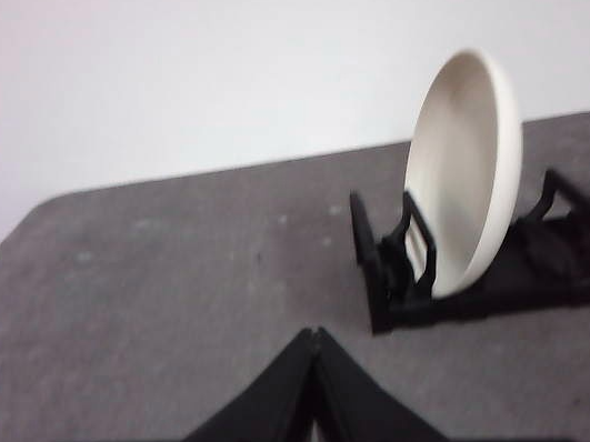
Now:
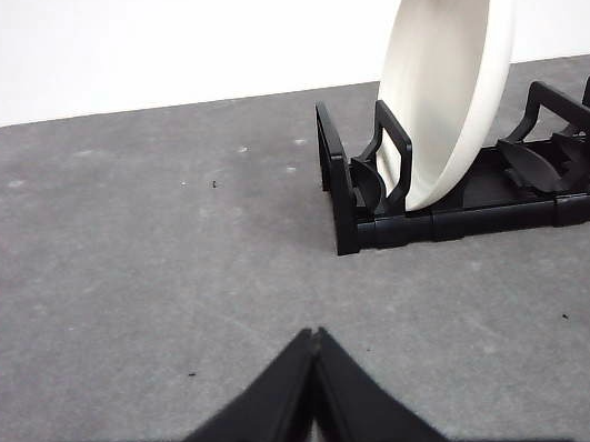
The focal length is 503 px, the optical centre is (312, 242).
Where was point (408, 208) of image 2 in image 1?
[434, 296]
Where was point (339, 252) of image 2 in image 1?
[374, 332]
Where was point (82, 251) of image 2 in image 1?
[149, 328]
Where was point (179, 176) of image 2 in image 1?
[228, 248]
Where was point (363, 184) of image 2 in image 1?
[394, 263]
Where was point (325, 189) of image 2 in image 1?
[359, 265]
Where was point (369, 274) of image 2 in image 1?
[401, 356]
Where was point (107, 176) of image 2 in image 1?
[164, 248]
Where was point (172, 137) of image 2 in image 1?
[219, 205]
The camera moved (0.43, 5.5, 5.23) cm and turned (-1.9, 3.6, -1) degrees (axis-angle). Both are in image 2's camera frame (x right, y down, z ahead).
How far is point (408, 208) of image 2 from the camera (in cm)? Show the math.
Same point in image 1: (434, 296)
Lens distortion: small
Without the rotation = (434, 296) rotated by (1.9, -3.6, 1) degrees = (400, 280)
Shift in y = 280 - 208 = 72 px
Pixels from centre = 280 - 242 = 38 px
Depth = (focal length * move down - pixels from centre * move ahead) / shift = (503 * 5.5 - 38 * 5.23) / 72 = (2766.5 - 198.74) / 72 = 2567.76 / 72 = 35.7 cm
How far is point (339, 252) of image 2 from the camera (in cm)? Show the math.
Same point in image 1: (374, 332)
Lens distortion: small
Without the rotation = (374, 332) rotated by (1.9, -3.6, 1) degrees = (340, 315)
Shift in y = 315 - 252 = 63 px
Pixels from centre = 315 - 242 = 73 px
Depth = (focal length * move down - pixels from centre * move ahead) / shift = (503 * 5.5 - 73 * 5.23) / 63 = (2766.5 - 381.79) / 63 = 2384.71 / 63 = 37.9 cm
